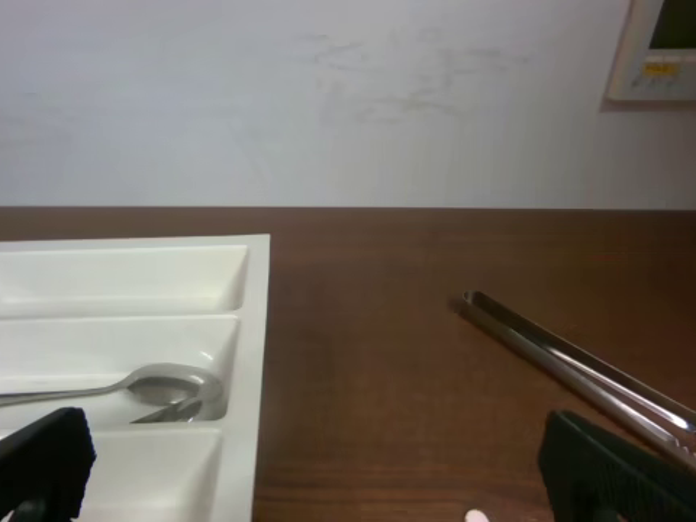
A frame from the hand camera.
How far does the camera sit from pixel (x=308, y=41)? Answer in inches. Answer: approx. 20.9in
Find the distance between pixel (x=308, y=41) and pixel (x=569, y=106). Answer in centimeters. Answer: approx. 32.2cm
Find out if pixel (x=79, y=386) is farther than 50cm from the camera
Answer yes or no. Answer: no
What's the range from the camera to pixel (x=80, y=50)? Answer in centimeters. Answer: approx. 51.7cm
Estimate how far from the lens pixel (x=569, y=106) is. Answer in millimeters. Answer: approx. 585mm
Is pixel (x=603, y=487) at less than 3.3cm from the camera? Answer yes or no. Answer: no
